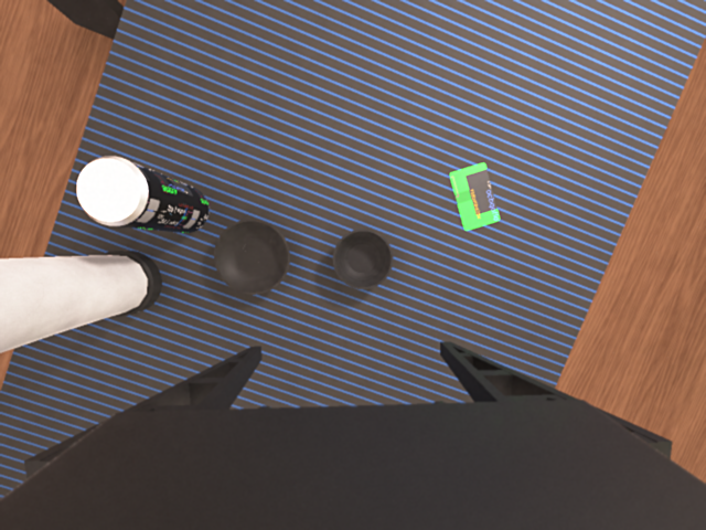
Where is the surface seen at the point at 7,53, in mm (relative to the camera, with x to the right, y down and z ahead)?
(-1490, -910, 1124)

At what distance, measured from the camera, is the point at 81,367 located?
1.235 ft

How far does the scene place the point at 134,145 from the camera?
0.360 metres

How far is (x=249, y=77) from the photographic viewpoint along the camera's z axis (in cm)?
36.0

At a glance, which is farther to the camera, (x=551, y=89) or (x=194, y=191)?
(x=551, y=89)

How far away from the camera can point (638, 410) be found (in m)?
1.319

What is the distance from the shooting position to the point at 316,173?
1.215 feet

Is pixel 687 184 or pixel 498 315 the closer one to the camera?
pixel 498 315

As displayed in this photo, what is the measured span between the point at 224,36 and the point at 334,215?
0.283 m

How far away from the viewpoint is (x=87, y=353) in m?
0.375

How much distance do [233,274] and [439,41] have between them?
1.426 ft

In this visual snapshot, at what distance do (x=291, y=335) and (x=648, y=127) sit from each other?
60.3 cm

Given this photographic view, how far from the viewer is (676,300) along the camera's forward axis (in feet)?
4.232

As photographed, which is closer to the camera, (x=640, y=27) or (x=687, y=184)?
(x=640, y=27)

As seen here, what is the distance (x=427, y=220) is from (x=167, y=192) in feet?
1.060

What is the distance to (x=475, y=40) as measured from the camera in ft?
1.201

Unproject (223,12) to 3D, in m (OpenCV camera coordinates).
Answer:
(-0.176, -0.341, 0.353)
